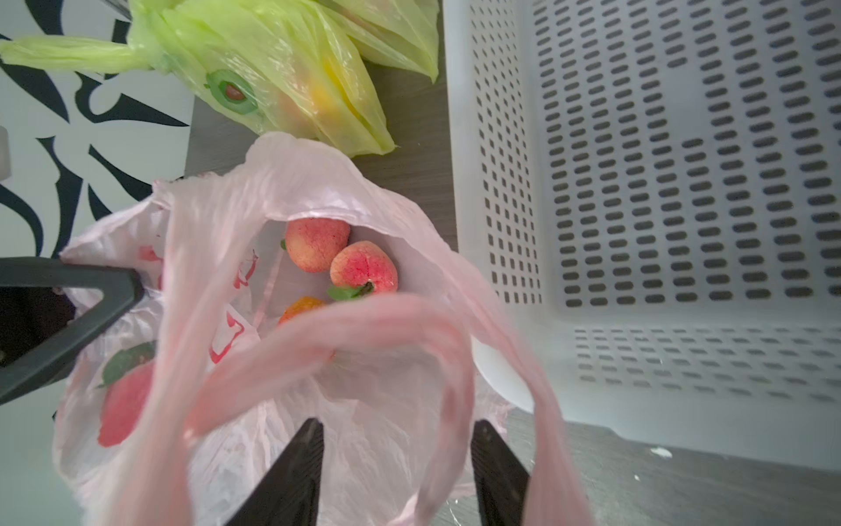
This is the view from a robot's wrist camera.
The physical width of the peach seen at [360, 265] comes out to 3.7 centimetres.
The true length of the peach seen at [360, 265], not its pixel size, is 5.7 centimetres.
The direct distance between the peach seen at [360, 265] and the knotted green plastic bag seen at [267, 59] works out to 17.4 centimetres.
